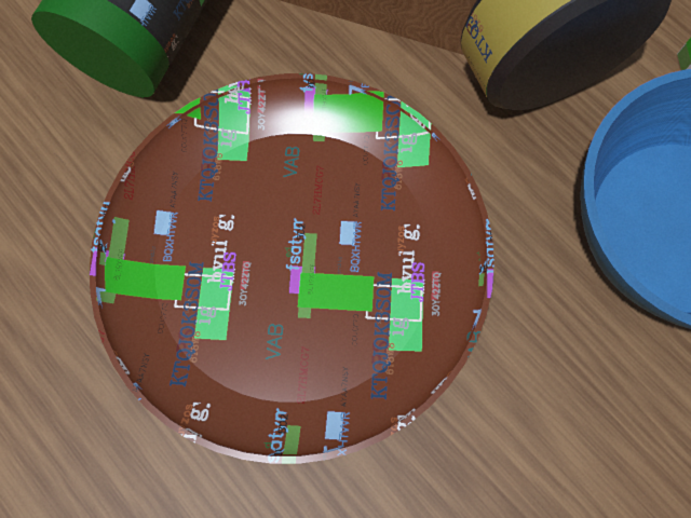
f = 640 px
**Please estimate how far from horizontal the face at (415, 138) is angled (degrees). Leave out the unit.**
32

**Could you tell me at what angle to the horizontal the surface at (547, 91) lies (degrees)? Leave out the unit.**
90

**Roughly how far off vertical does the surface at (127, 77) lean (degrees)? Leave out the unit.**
0

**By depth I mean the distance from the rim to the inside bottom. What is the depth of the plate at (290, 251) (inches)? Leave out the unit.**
0.5

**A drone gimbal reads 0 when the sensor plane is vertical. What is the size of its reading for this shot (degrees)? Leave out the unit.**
74

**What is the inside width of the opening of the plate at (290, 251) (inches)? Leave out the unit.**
6.9

